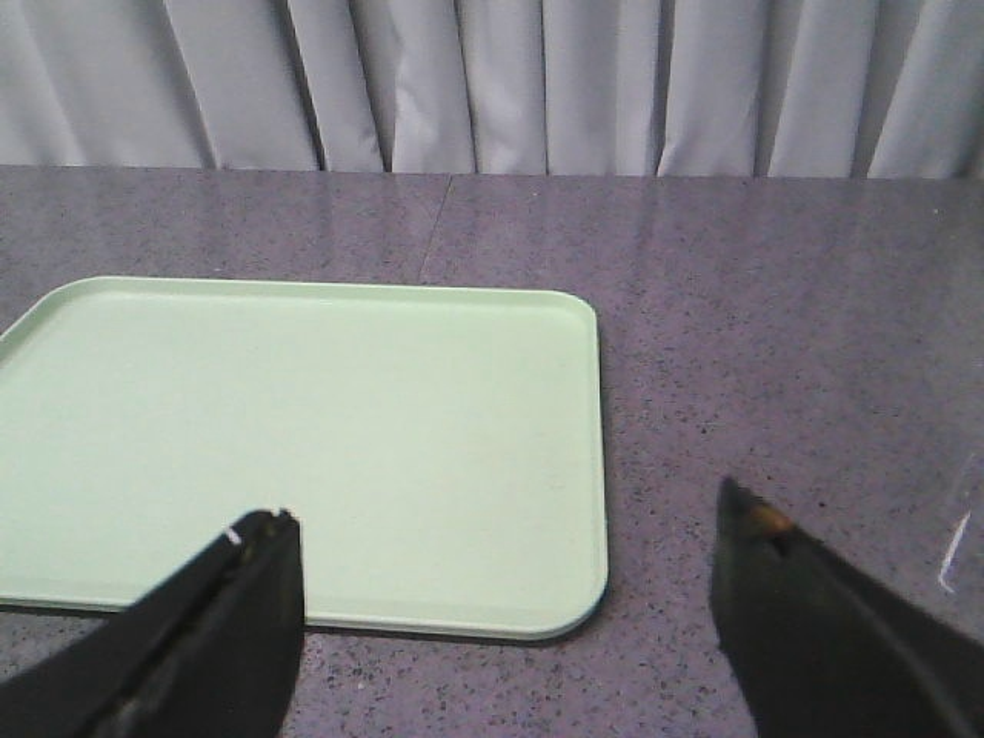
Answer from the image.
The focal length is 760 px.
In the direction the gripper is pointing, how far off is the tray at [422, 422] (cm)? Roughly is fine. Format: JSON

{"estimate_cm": 28}

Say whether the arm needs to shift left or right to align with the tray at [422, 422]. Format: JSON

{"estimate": "left"}

